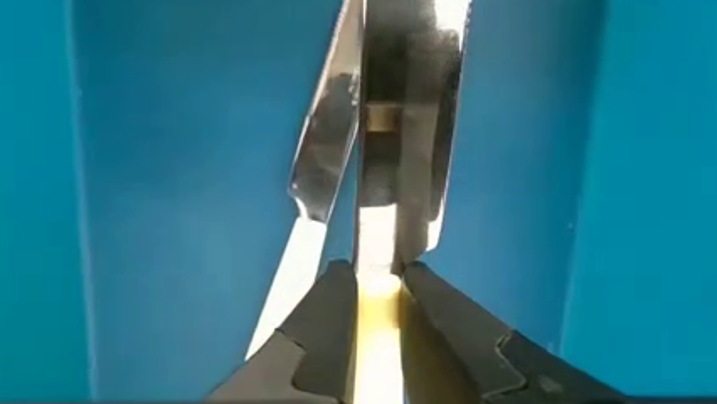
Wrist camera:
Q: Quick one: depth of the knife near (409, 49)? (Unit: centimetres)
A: 8.4 cm
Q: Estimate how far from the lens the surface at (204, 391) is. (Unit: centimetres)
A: 19.3 cm
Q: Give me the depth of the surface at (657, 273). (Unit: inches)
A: 6.0 in
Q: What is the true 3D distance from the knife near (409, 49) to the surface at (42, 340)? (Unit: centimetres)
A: 14.1 cm
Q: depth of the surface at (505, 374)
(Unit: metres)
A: 0.066 m
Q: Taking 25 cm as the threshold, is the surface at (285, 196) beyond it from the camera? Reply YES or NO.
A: NO
